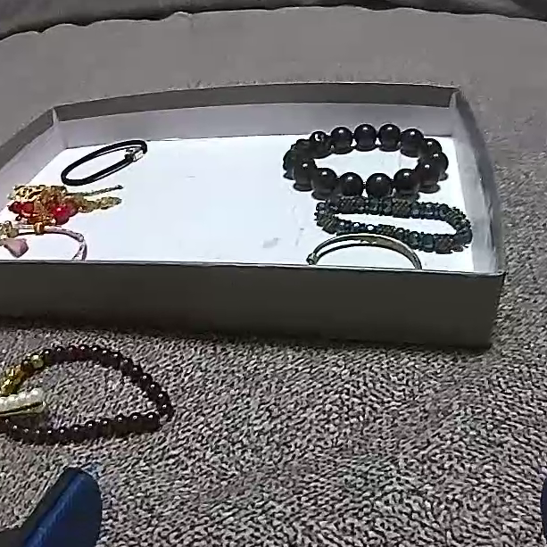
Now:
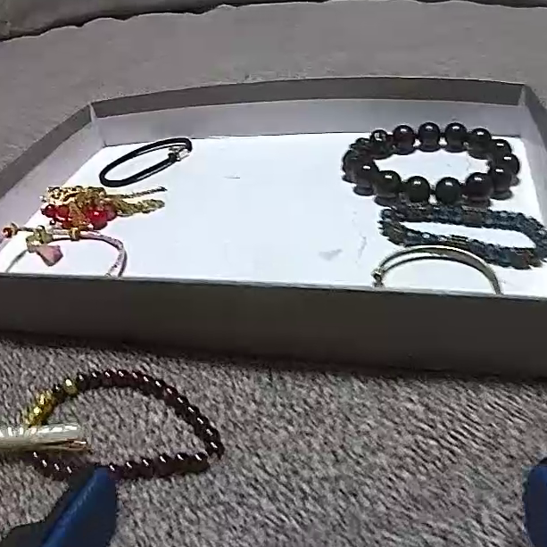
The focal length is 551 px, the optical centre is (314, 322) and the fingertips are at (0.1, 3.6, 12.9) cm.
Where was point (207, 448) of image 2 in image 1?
[159, 410]
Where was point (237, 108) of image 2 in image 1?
[190, 112]
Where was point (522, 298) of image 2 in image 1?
[435, 272]
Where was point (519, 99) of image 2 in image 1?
[450, 102]
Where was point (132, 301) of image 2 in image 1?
[92, 282]
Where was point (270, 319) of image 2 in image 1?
[214, 295]
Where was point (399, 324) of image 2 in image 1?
[328, 298]
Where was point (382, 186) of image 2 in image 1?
[319, 181]
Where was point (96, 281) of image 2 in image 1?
[59, 265]
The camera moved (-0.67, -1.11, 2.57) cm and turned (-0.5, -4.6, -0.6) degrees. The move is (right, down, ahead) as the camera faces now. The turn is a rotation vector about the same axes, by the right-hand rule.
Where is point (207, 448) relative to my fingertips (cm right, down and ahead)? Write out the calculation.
In image 1: (159, 410)
Lens distortion: small
With the camera's turn undone = (159, 410) rotated by (0.5, 4.6, 0.6) degrees = (205, 402)
Shift in y = 402 − 448 = -46 px
Pixels from centre = 402 − 322 = 80 px
Depth = (focal length × move down − pixels from centre × move ahead) / shift = (551 × (-1.11) − 80 × 2.57) / (-46) = (-611.61 − 205.6) / (-46) = -817.21 / (-46) = 17.8 cm
Right of the camera ≈ -3.6 cm
Down from the camera ≈ 4.2 cm
From the fingertips = (right, down, depth) − fingertips = (-3.6, 4.2, 17.8) − (0.1, 3.6, 12.9) = (-3.7, 0.6, 4.9) cm
Between the fingers? no
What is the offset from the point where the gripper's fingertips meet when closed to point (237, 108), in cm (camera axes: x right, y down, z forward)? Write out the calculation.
In image 1: (190, 112)
Lens distortion: too large to triangulate
Depth ≈ 32.8 cm
Right of the camera ≈ -4.9 cm
Down from the camera ≈ -13.6 cm
From the fingertips = (right, down, depth) − fingertips = (-4.9, -13.6, 32.8) − (0.1, 3.6, 12.9) = (-5.0, -17.2, 19.9) cm
Between the fingers? no
